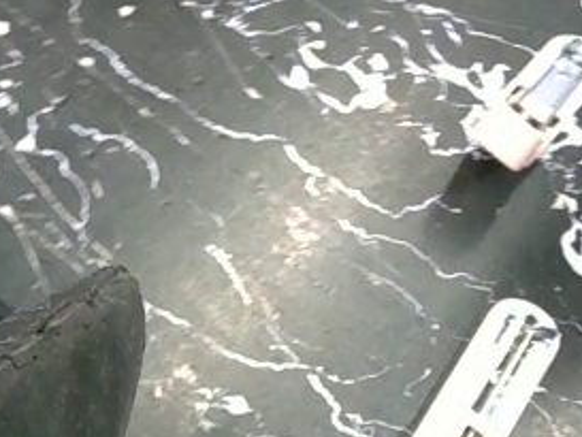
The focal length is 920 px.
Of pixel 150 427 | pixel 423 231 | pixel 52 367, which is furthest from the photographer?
pixel 423 231

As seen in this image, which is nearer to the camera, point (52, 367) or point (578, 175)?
point (52, 367)

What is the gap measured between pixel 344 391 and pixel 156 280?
0.266 feet

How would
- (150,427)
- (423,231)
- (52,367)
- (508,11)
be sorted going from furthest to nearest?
(508,11) → (423,231) → (150,427) → (52,367)

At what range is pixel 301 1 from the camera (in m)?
0.386

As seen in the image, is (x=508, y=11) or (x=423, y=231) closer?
(x=423, y=231)

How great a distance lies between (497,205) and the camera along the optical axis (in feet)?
1.212

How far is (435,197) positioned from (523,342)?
2.68 inches

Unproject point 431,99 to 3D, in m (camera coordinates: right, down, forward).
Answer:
(0.060, -0.050, 0.379)

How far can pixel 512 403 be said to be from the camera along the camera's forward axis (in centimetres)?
33.8

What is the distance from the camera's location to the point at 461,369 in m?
0.344

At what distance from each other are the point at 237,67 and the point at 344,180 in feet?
0.208

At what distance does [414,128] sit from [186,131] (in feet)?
0.299

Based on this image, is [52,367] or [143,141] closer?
[52,367]

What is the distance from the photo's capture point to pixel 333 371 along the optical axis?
1.147ft

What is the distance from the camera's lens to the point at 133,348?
148 mm

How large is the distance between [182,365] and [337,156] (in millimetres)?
100

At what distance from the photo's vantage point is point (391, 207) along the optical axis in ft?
1.203

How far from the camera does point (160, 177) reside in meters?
0.364

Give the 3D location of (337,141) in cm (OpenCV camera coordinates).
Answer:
(2.0, -3.1, 37.2)

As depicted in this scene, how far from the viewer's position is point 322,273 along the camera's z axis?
14.12 inches

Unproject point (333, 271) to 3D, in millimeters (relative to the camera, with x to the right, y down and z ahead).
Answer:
(18, 20, 359)

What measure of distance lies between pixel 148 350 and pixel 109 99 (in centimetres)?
9.9
